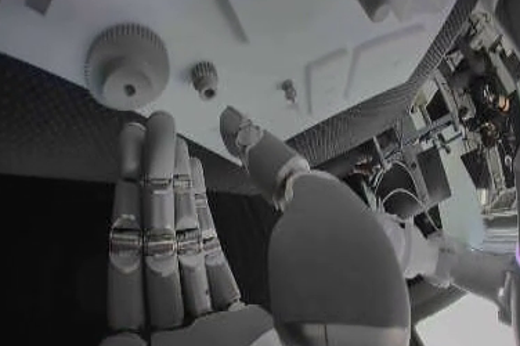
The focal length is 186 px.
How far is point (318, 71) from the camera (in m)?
0.179
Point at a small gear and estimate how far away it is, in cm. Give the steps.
Location: (205, 79)
Opposite edges: (198, 64), (214, 96)
Apparent span = sqrt((214 - 198)^2 + (96 - 64)^2) = 36 px
Actual span ≈ 2.6 cm
Distance = focal length * actual span / apparent span = 186 * 2.6 / 36 = 13.4 cm
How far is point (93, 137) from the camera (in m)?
0.150
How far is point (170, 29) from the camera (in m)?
0.098
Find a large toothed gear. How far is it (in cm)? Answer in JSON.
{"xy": [127, 70], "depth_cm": 9.2}
